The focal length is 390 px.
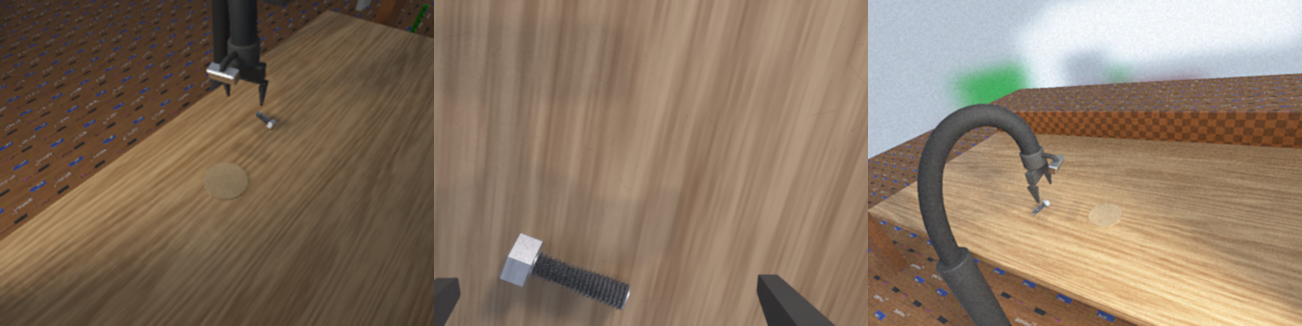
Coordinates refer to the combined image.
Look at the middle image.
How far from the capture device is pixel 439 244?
232 millimetres

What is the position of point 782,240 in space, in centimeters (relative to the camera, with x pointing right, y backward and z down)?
(7.6, -22.5, 4.5)

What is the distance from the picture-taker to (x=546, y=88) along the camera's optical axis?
202mm

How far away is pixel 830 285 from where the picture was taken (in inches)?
9.17

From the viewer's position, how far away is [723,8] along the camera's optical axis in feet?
0.617

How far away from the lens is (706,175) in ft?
0.702

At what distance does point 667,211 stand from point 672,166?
0.027 m

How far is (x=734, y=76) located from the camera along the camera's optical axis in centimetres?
19.8

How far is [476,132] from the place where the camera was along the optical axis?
210 mm

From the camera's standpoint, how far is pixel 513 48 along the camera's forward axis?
197 millimetres

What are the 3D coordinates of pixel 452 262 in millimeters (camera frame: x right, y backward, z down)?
(-117, -235, 59)

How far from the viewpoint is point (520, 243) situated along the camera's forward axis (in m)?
0.210

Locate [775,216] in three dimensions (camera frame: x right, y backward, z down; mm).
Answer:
(70, -220, 30)

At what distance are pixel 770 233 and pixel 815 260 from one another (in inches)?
1.31
